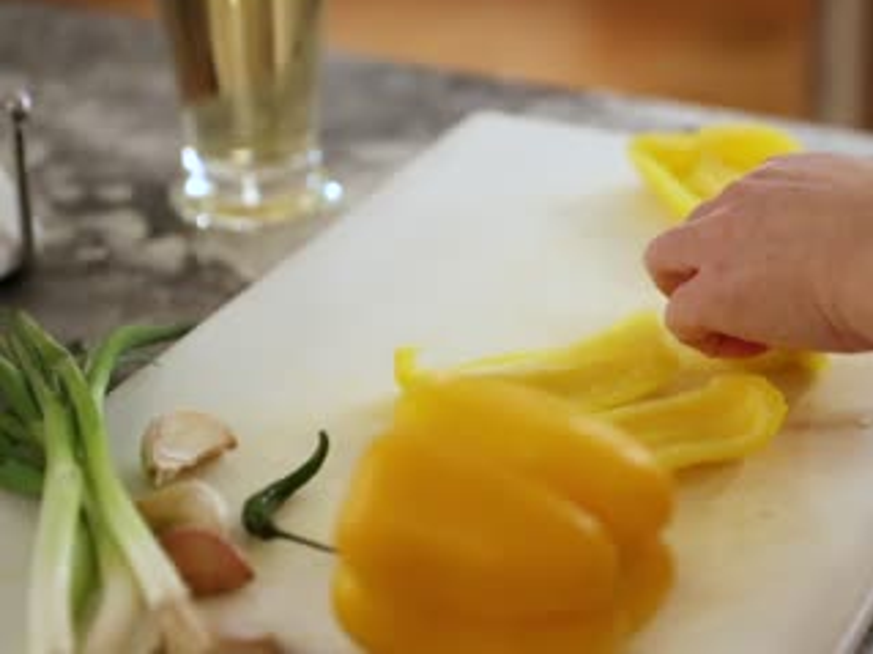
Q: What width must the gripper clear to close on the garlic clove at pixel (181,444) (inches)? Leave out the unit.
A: 0.7
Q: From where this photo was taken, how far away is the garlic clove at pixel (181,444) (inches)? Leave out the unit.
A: 31.3
